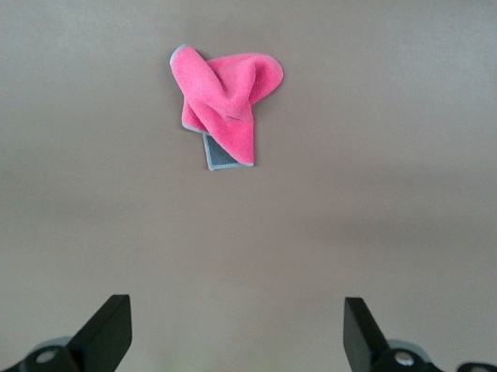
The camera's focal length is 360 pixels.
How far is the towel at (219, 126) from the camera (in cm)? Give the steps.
Physical size ≈ 17.1 cm
Edge pixels: (215, 169), (227, 56)
Size in the image = √((227 − 215)² + (169 − 56)²) = 114 px
Distance from the camera = focal length × physical size ÷ size in the image = 360 × 17.1 ÷ 114 = 54.0 cm
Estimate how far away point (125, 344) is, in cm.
14.6
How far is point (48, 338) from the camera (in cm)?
64.3
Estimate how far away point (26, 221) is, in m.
0.587
